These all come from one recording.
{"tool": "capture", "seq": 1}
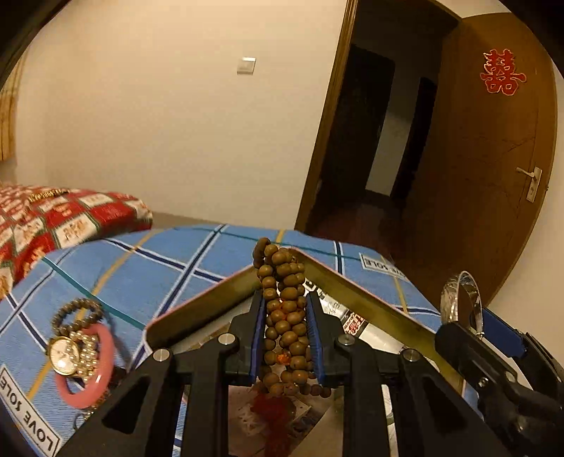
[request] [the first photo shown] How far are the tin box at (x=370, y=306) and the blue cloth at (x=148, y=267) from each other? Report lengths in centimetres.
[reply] It's about 21.5 centimetres.
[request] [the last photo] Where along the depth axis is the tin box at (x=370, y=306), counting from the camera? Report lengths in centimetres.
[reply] I'd say 16.7 centimetres.
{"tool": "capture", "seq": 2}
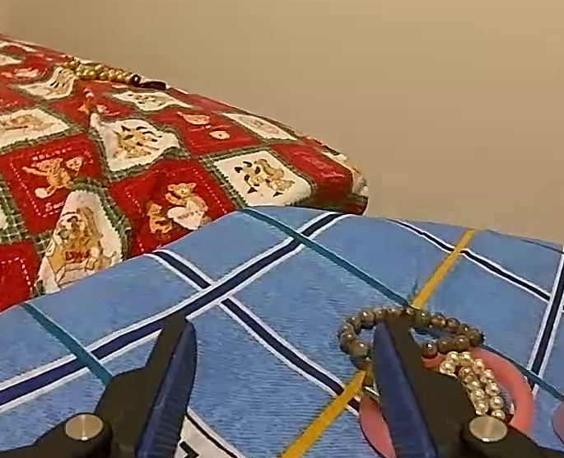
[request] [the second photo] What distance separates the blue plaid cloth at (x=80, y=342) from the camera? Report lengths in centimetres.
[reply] Maybe 18.6 centimetres.
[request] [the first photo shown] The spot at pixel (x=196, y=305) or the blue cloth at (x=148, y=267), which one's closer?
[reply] The spot at pixel (x=196, y=305), I think.
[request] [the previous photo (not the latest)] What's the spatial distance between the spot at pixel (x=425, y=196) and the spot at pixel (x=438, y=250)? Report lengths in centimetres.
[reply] Approximately 38.9 centimetres.
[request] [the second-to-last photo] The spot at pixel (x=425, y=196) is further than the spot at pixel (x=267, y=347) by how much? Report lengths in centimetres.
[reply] I'd say 108.4 centimetres.
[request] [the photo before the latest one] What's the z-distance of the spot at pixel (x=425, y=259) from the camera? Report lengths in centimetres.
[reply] I'd estimate 111.8 centimetres.
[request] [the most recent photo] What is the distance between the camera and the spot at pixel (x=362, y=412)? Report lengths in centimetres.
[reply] Roughly 20.8 centimetres from the viewpoint.
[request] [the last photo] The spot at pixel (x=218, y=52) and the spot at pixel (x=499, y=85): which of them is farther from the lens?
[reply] I'd go with the spot at pixel (x=218, y=52).
